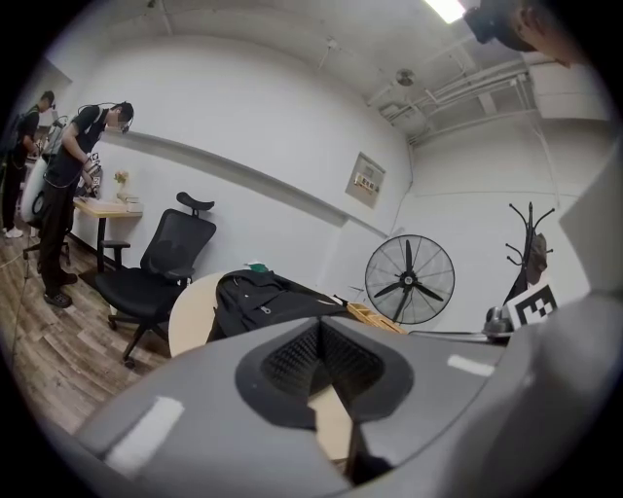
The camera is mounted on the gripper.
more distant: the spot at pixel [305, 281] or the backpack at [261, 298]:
the spot at pixel [305, 281]
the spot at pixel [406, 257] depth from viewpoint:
44 in
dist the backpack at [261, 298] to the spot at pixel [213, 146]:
57 in
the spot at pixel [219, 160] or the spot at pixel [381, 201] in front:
the spot at pixel [219, 160]
